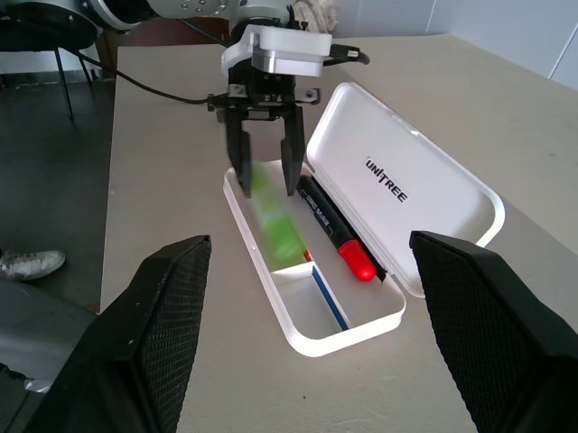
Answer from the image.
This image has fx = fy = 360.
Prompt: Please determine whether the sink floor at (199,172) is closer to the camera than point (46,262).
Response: I can't see the sink floor here.

Prompt: Measure point (483,235) to point (270,19), straight line. No need to be exact.
Response: 23 cm.

Prompt: Does this frame include the desk?
Response: Yes.

Prompt: What is the depth value of point (373,388)? No need to be exact.
Response: 22 cm.

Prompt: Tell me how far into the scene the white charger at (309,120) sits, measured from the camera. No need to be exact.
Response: I don't see a white charger.

